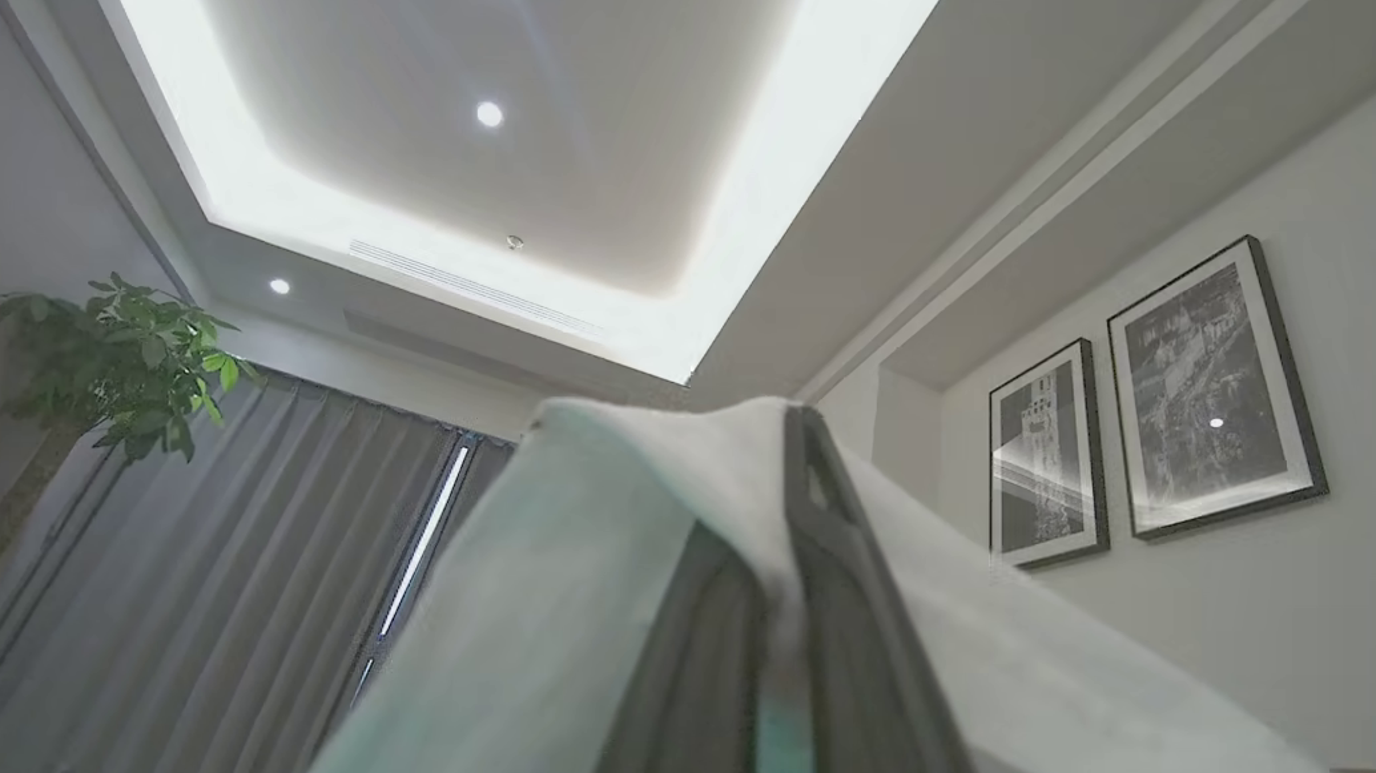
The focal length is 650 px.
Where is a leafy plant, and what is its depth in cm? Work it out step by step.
Pixel: (128, 361)
Edge pixels: (87, 432), (141, 286)
Apparent span = √((141 - 87)² + (432 - 286)²) = 156 px
Real span ≈ 59.5 cm
Depth = focal length · real span / apparent span = 650 · 59.5 / 156 = 247.9 cm
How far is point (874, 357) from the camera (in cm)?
253.9
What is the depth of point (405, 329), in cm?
329.2
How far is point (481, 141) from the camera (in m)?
2.346
